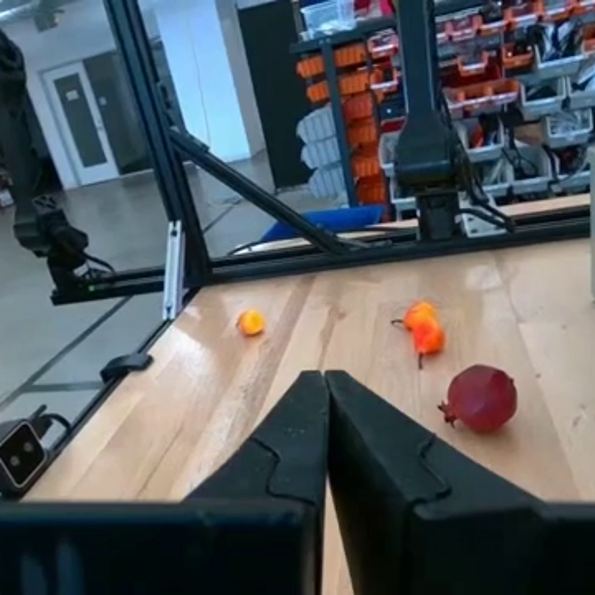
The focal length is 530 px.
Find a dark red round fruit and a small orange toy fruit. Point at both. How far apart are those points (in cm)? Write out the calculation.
Dark red round fruit: at (481, 395), depth: about 38.1 cm
Small orange toy fruit: at (250, 321), depth: about 63.7 cm
Gap across the image: about 18.0 cm
Depth gap = 63.7 - 38.1 = 25.6 cm
Straight-line distance = sqrt(gap across the image^2 + depth gap^2) = sqrt(18.0^2 + 25.6^2) = 31.3 cm
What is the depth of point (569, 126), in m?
2.139
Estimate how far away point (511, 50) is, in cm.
213.2
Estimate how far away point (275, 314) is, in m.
0.684
